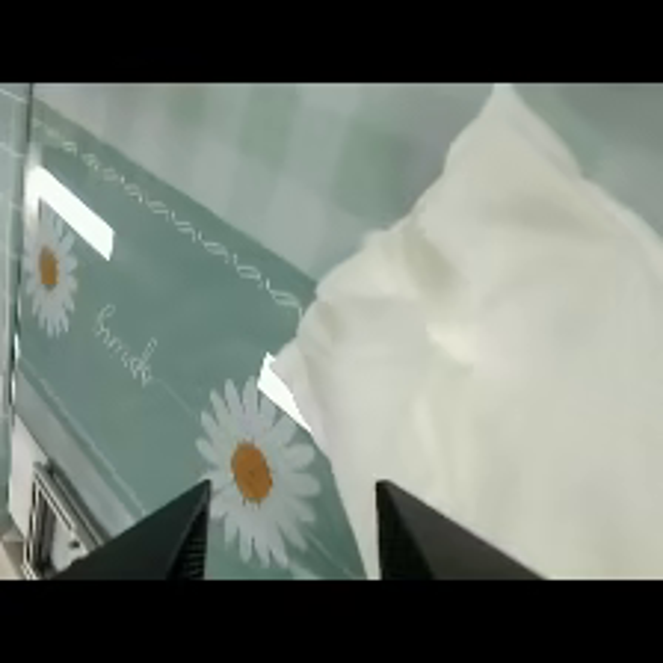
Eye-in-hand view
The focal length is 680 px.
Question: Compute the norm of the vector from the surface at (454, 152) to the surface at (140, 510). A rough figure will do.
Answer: 38 centimetres

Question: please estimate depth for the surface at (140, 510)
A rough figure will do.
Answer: 53 centimetres

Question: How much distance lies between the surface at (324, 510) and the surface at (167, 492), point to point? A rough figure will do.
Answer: 17 centimetres

